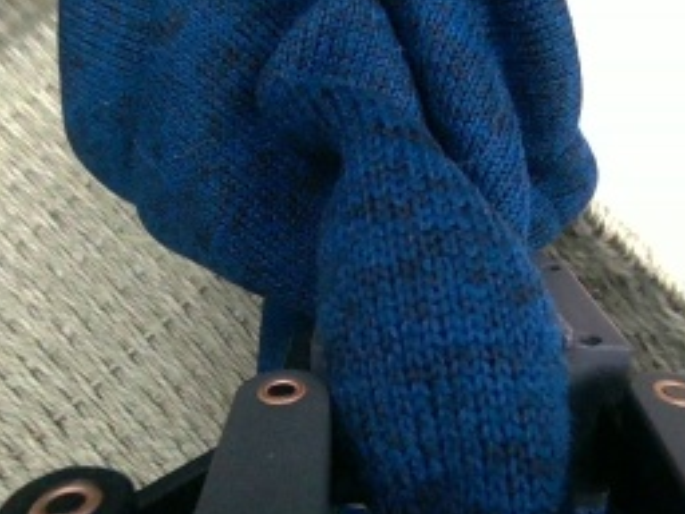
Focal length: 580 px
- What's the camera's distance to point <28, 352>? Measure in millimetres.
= 273
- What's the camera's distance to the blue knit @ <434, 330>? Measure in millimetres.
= 72
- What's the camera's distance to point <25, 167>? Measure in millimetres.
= 291
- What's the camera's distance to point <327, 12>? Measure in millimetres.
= 96
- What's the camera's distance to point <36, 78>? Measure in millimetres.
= 300
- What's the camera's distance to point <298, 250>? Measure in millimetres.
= 109
